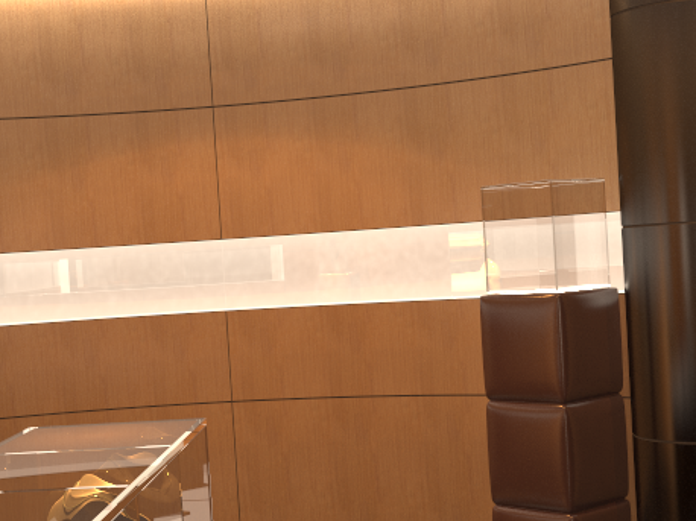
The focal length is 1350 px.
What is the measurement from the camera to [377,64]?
738cm

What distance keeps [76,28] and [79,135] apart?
1.97 ft

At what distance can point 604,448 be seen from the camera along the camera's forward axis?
6125 millimetres

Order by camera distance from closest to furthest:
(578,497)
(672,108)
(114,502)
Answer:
(114,502), (672,108), (578,497)

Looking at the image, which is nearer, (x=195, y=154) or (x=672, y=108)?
(x=672, y=108)

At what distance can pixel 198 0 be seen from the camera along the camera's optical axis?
756 cm

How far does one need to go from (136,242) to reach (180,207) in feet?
1.04

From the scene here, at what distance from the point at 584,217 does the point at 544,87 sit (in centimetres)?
104

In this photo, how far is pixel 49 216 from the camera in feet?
24.5

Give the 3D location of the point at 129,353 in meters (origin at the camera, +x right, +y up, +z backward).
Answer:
(-1.23, -0.52, -7.55)

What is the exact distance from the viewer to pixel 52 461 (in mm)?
3640

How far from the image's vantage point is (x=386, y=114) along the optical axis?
737 cm

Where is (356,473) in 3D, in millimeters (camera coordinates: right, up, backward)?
(45, -1183, -7473)

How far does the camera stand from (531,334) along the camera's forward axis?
239 inches

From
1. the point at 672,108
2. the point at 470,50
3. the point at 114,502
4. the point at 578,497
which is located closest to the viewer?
the point at 114,502

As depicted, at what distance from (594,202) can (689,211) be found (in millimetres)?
1062

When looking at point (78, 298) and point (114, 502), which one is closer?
point (114, 502)

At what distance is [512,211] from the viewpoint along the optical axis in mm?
6159

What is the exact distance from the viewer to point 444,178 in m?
7.25

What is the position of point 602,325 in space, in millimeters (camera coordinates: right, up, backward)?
(1142, -297, -6150)

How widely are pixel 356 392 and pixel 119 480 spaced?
14.0 ft

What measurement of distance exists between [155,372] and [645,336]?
319cm
